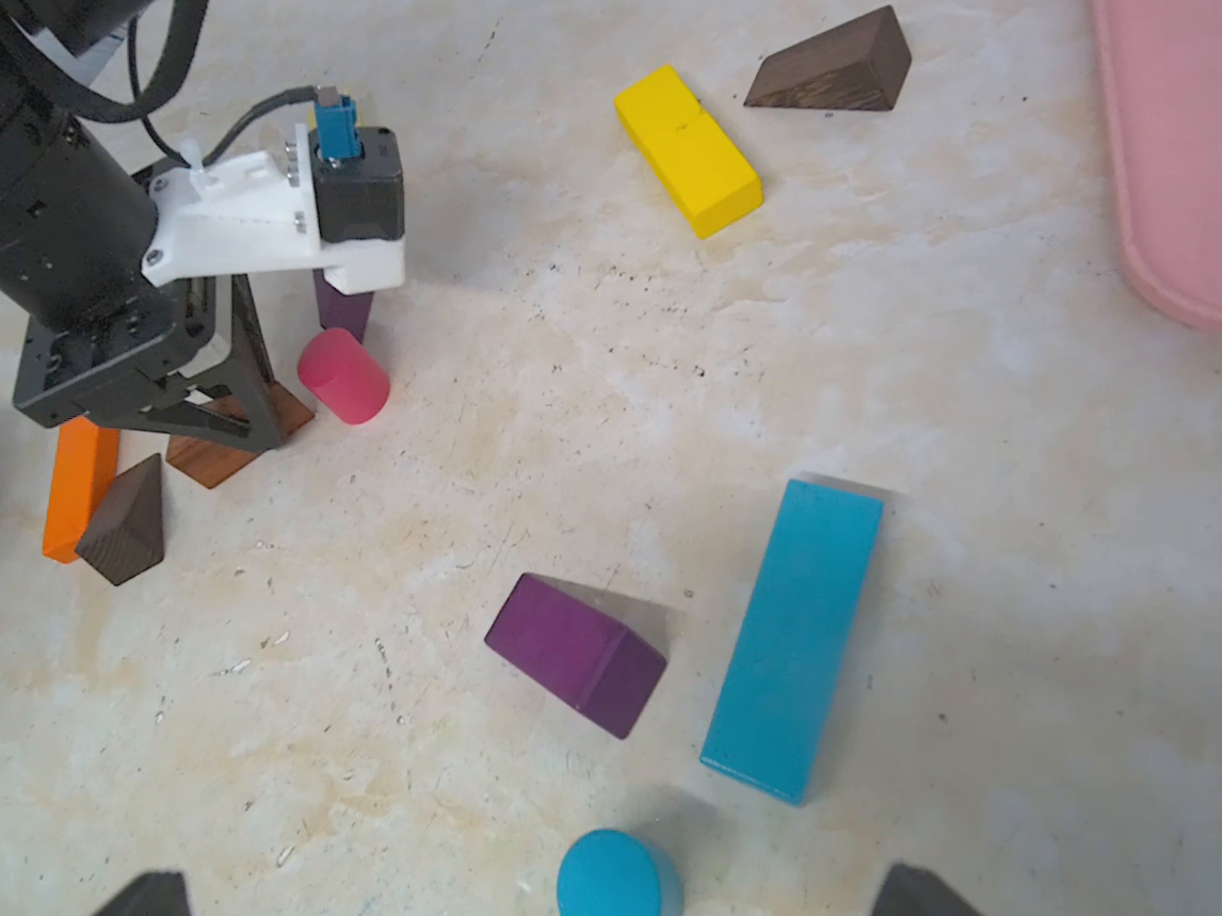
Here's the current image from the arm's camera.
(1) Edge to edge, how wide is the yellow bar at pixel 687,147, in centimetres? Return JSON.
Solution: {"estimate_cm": 3.3}
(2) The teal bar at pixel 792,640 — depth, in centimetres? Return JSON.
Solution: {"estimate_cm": 21.5}
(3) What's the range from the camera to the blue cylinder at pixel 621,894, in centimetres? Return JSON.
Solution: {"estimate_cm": 18.9}
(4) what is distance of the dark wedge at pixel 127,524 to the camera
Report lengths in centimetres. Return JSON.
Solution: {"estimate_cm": 33.2}
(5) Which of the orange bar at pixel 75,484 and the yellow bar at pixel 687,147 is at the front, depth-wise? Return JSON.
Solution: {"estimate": "yellow bar"}
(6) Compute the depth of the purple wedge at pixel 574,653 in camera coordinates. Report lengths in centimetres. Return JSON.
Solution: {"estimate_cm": 23.2}
